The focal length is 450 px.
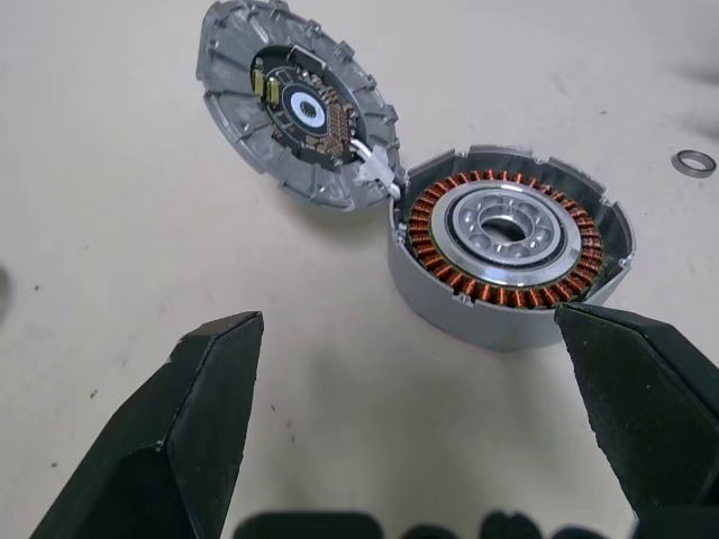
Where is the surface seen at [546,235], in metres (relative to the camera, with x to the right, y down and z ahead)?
(0.071, -0.014, 0.167)

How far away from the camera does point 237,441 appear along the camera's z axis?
0.275 feet

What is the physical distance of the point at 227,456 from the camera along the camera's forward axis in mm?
78

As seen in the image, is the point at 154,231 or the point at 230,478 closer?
the point at 230,478

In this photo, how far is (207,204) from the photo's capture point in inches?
7.80

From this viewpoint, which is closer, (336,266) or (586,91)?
(336,266)

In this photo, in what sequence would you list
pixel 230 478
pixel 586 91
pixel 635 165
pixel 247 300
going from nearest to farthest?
pixel 230 478
pixel 247 300
pixel 635 165
pixel 586 91

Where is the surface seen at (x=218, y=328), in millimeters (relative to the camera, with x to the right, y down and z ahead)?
(-27, 11, 85)

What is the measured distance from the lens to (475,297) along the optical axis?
155mm

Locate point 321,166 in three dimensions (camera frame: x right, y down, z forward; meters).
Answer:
(-0.014, -0.038, 0.161)

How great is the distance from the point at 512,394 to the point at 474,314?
0.031 meters

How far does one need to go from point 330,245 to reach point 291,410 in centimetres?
7.2

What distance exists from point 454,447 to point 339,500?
39mm

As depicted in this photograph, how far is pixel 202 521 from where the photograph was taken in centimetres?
6.8

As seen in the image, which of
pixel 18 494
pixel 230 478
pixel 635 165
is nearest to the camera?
pixel 230 478

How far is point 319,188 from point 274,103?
0.117ft

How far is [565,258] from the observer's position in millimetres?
161

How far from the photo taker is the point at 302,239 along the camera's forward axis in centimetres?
18.9

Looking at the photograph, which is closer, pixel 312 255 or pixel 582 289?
pixel 582 289

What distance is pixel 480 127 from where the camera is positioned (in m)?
0.245

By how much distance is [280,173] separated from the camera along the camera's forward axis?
0.465ft
